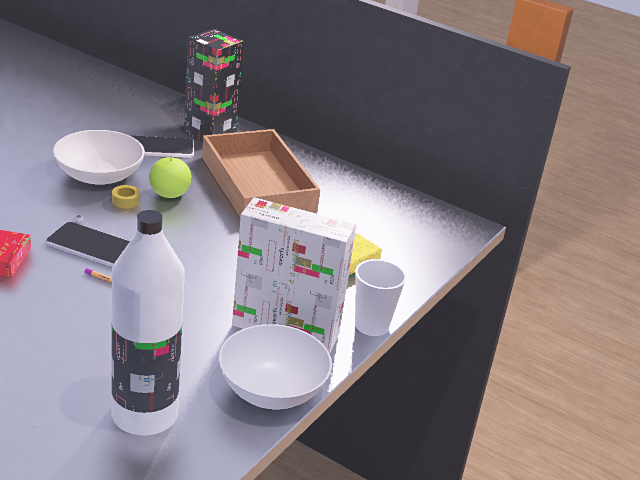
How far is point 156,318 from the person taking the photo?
4.046 feet

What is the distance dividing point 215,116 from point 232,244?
357mm

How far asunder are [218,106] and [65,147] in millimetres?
303

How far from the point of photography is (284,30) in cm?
209.4

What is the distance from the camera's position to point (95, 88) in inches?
85.68

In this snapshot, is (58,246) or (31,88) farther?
(31,88)

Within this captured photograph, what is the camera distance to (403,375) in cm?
230.2

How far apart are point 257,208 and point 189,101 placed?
2.027 ft

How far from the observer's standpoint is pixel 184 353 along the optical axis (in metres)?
1.48

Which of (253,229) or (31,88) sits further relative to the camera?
(31,88)

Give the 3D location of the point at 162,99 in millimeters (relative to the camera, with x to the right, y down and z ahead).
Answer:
(-335, -299, 2168)

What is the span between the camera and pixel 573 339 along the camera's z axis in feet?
10.15

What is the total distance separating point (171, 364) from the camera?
1291 mm

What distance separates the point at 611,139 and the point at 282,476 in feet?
8.09

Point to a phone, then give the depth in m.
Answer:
(87, 243), 1.673 m

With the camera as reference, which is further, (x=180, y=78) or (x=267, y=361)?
(x=180, y=78)

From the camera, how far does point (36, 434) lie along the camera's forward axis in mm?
1314

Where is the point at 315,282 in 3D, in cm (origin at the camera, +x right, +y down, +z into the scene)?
(-0.6, 6.1, 145.9)
